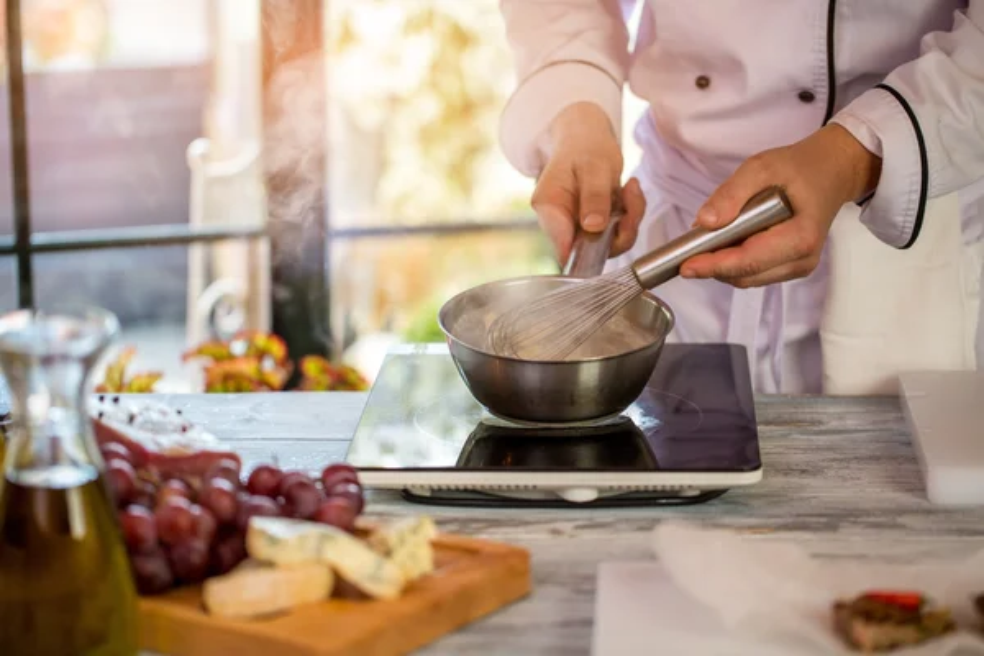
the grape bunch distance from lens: 1.35 metres
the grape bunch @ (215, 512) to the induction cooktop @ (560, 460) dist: 0.28 metres
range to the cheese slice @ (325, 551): 1.31 metres
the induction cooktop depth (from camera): 1.53 metres
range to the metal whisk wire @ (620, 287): 1.62 metres
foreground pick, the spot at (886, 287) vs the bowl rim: the bowl rim
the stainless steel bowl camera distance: 1.55 metres
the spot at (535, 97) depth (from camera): 2.00 metres
